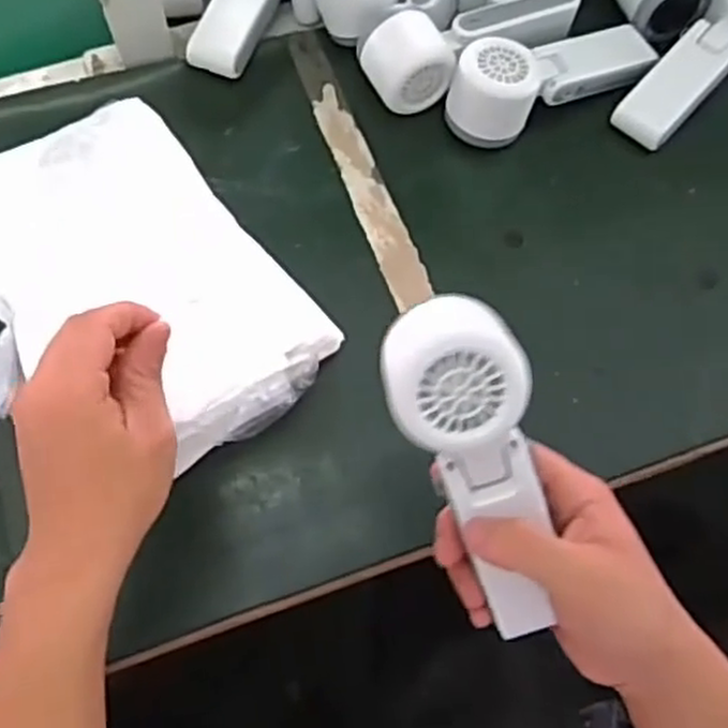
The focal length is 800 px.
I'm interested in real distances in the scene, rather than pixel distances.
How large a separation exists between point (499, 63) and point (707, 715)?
409mm

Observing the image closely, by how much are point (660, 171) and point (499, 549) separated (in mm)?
359

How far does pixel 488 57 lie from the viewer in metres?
0.543

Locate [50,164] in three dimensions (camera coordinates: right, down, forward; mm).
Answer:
(-200, -127, 507)

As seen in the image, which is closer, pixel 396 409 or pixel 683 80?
pixel 396 409

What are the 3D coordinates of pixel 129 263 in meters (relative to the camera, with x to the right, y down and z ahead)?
(-0.147, -0.063, 0.498)

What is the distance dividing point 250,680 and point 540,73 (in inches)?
22.11

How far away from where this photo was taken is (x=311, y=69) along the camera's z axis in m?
0.608

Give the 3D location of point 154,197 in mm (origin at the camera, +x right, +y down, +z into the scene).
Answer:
(-134, -107, 512)

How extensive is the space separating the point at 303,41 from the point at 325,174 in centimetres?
12.4

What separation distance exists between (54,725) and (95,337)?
16.5 centimetres

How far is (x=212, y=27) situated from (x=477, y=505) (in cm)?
41.5

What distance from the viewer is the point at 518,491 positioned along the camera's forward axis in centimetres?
36.2

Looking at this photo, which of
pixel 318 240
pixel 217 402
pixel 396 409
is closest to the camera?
pixel 396 409

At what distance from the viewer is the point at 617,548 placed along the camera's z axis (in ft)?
1.178

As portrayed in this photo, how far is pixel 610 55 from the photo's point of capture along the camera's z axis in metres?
0.592

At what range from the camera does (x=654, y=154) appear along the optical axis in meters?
0.585

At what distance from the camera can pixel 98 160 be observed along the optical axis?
1.689ft

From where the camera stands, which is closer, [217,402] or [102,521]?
[102,521]

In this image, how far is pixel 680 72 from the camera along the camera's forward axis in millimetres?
584

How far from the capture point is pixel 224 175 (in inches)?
22.00

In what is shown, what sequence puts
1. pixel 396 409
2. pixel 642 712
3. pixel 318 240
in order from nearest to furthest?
pixel 396 409 < pixel 642 712 < pixel 318 240

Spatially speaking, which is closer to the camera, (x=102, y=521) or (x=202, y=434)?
(x=102, y=521)
